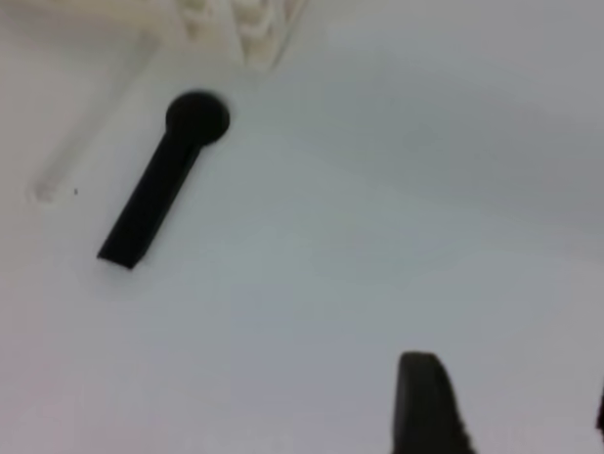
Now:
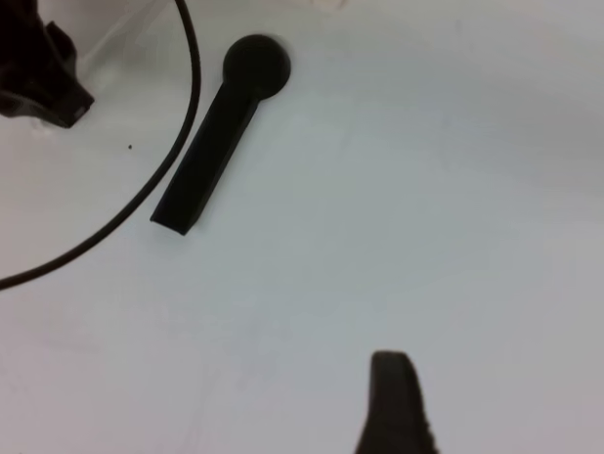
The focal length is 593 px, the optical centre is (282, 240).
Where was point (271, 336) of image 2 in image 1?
[214, 362]
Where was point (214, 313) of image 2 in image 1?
[159, 343]
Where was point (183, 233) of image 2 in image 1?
[130, 267]
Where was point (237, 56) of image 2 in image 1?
[178, 108]
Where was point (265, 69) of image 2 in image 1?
[205, 120]
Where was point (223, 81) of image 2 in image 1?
[165, 131]
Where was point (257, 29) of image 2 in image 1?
[197, 86]
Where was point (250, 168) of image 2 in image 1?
[193, 208]
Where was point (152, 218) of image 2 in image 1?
[99, 255]
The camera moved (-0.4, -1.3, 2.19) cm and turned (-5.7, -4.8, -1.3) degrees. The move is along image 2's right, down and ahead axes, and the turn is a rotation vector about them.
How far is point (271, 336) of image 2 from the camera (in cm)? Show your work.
Match in image 1: (214, 362)
Lens distortion: small
Corrected for the turn = (214, 362) rotated by (5.7, 4.8, 1.3) degrees = (263, 300)
Disparity in y = 300 - 336 = -36 px
Pixels from centre = 300 - 240 = 60 px
Depth = (focal length * move down - pixels from centre * move ahead) / disparity = (593 * (-1.3) - 60 * 2.19) / (-36) = (-770.9 - 131.4) / (-36) = -902.3 / (-36) = 25.1 cm
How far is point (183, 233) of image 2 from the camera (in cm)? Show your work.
Match in image 1: (130, 267)
Lens distortion: small
Corrected for the turn = (130, 267) rotated by (5.7, 4.8, 1.3) degrees = (182, 205)
Disparity in y = 205 - 233 = -28 px
Pixels from centre = 205 - 240 = -35 px
Depth = (focal length * move down - pixels from centre * move ahead) / disparity = (593 * (-1.3) - (-35) * 2.19) / (-28) = (-770.9 - (-76.65)) / (-28) = -694.25 / (-28) = 24.8 cm
